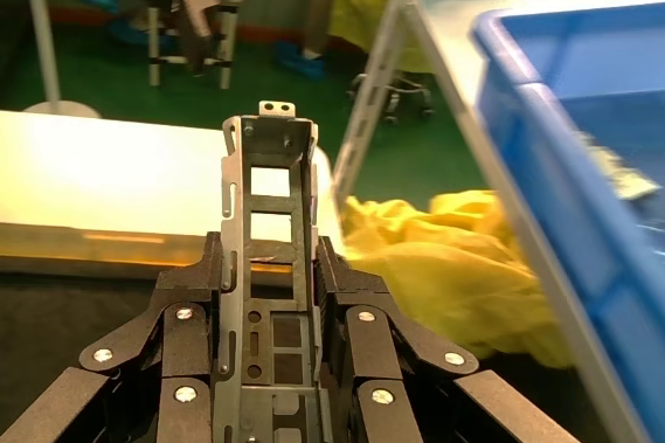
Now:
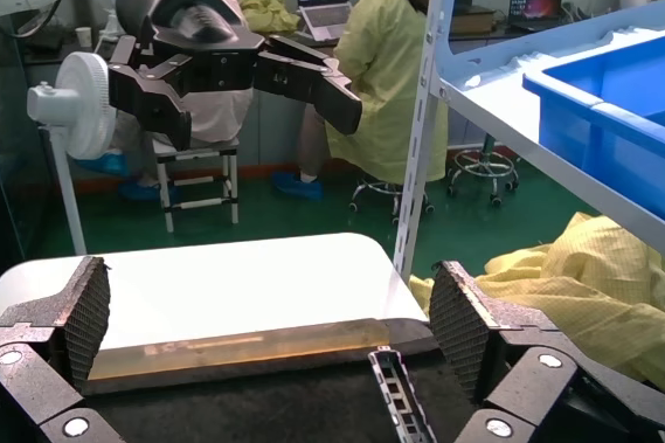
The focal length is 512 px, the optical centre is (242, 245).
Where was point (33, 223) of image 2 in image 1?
[8, 49]
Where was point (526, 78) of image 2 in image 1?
[472, 27]
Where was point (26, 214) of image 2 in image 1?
out of view
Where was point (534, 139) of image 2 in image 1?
[469, 99]
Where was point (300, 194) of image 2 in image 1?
[300, 70]
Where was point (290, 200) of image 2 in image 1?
[288, 74]
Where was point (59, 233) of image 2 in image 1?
[34, 65]
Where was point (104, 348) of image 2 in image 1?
[2, 221]
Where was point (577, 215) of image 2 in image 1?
hidden
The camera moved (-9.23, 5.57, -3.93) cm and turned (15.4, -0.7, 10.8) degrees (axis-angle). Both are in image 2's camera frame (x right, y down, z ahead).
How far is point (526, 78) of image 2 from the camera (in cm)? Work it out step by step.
In image 1: (472, 27)
Lens distortion: small
Corrected for the turn = (472, 27) rotated by (-15.4, 0.7, -10.8) degrees = (431, 139)
Shift in x = 431 - 526 = -95 px
Pixels from centre = 431 - 242 = 189 px
Depth = (focal length · move right - pixels from centre · move ahead) / shift = (512 · (-9.23) - 189 · (-3.93)) / (-95) = (-4725.76 - (-742.77)) / (-95) = -3982.99 / (-95) = 41.9 cm
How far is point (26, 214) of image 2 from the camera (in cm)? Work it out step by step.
In image 1: out of view, so can't triangulate
Estimated depth ≈ 209.0 cm
